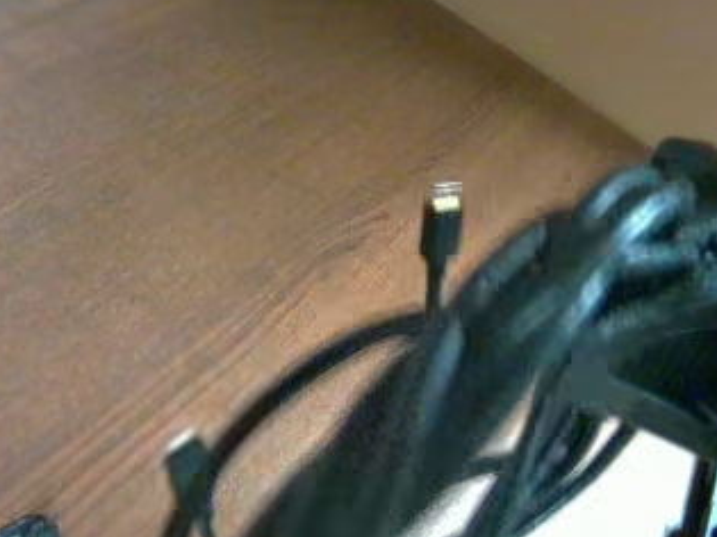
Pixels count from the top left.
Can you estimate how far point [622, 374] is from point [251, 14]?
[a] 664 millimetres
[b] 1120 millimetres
[a] 664 millimetres
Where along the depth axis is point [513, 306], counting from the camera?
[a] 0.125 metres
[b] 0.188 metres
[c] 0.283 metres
[a] 0.125 metres
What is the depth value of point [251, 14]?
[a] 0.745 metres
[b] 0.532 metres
[a] 0.745 metres
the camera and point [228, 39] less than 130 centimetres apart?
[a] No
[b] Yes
[b] Yes
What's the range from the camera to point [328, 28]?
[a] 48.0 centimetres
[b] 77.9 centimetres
[b] 77.9 centimetres
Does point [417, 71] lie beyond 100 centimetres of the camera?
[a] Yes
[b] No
[b] No
